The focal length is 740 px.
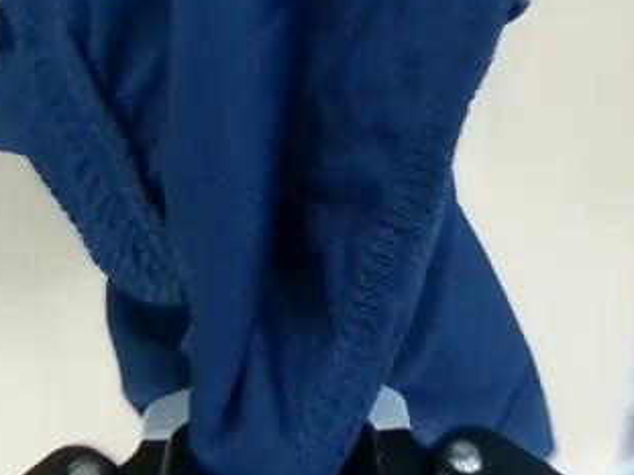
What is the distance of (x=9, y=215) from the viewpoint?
1.187 ft

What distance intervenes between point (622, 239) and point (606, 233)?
1.7 centimetres

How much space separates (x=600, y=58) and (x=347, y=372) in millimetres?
375

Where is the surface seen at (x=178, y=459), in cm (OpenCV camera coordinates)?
(-2.0, 3.3, 10.5)

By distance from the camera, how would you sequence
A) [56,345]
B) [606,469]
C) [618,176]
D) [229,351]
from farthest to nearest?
[606,469]
[618,176]
[56,345]
[229,351]

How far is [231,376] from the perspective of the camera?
104mm

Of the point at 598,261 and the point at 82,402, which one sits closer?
the point at 82,402

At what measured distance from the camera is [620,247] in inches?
19.08

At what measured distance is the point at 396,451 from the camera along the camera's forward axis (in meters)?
0.11

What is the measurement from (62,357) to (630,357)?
0.41 meters

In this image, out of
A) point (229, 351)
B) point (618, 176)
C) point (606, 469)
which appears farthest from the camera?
point (606, 469)

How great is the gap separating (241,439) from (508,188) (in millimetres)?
364

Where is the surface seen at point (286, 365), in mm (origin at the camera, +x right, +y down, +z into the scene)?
(-4, 18, 106)

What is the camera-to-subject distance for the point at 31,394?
1.346 ft

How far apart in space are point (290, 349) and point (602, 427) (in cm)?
53.4

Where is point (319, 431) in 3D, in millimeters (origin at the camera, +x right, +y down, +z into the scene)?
(0, 27, 101)

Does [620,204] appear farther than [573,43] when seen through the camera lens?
Yes

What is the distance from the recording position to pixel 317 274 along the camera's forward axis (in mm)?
109

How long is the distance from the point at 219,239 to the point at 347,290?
2.0 centimetres

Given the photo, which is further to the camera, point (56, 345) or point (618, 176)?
point (618, 176)

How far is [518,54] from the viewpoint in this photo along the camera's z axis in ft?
1.31

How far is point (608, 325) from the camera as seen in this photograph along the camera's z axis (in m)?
0.51

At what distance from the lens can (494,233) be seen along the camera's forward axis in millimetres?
449
